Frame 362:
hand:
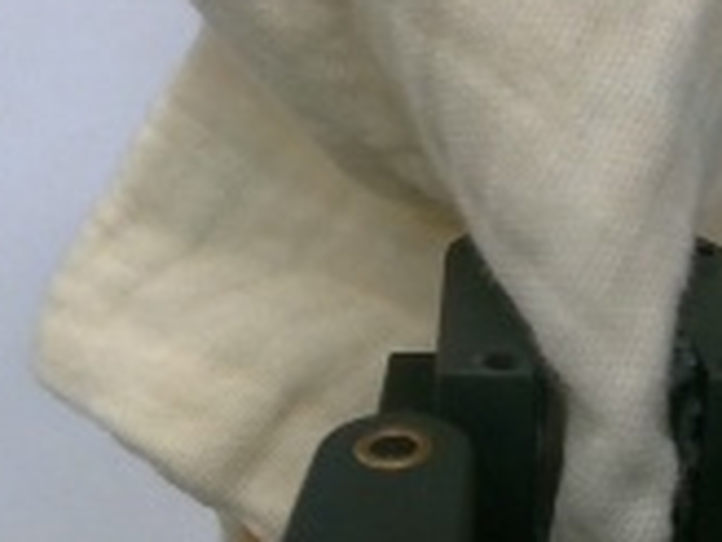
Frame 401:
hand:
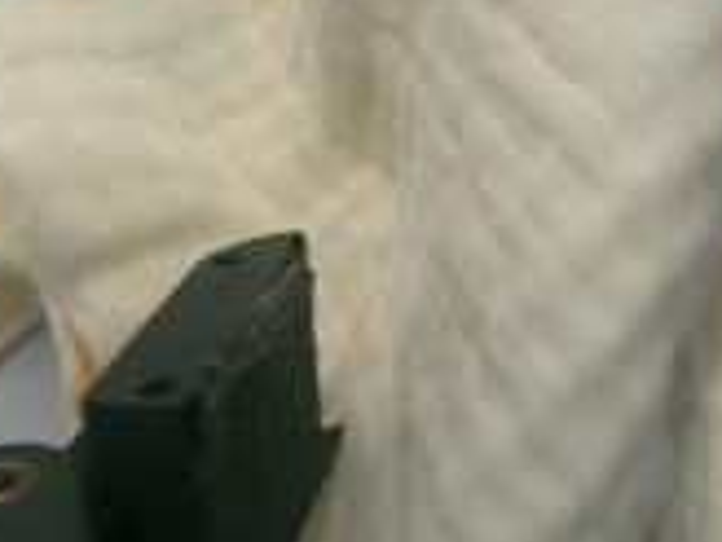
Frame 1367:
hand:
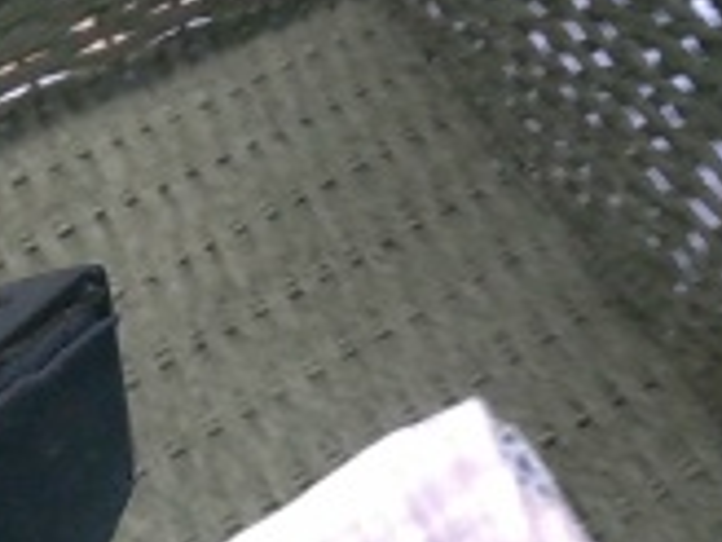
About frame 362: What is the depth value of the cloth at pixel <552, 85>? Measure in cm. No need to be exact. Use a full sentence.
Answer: The cloth at pixel <552, 85> has a depth from the camera of 9 cm.
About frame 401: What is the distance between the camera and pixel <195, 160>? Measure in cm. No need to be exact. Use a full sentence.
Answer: From where the picture was taken, pixel <195, 160> is about 14 cm away.
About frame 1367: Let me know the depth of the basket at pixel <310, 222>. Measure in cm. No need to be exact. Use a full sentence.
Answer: The range from the camera to the basket at pixel <310, 222> is 28 cm.
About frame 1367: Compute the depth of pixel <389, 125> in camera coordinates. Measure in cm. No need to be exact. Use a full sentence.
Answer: Pixel <389, 125> sits 30 cm from the camera.
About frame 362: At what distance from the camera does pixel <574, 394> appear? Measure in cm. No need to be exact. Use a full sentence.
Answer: The distance between the lens and pixel <574, 394> is 9 cm.
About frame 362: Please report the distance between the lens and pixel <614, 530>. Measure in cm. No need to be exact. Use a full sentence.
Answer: The image puts pixel <614, 530> at a depth of 8 cm.
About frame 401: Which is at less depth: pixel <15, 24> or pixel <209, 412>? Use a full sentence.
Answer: Comparing how far pixel <15, 24> and pixel <209, 412> are from the camera, the nearer is pixel <209, 412>.
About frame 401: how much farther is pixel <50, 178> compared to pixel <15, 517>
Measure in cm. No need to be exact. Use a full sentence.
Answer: Pixel <50, 178> sits deeper in the scene than pixel <15, 517>, by 5 cm.
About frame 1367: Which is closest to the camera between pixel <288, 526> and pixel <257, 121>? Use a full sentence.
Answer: When pixel <288, 526> and pixel <257, 121> are compared by distance to the camera, the closer is pixel <288, 526>.
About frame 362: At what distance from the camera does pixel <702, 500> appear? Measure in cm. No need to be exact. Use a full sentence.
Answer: Seen from the camera, pixel <702, 500> lies at a depth of 8 cm.
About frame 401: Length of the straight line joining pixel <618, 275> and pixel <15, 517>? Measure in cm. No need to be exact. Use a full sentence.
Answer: The real-world distance between pixel <618, 275> and pixel <15, 517> is approximately 5 cm.
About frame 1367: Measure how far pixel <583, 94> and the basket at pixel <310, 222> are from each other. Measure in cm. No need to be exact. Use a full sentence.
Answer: The distance from pixel <583, 94> to the basket at pixel <310, 222> is 9 cm.
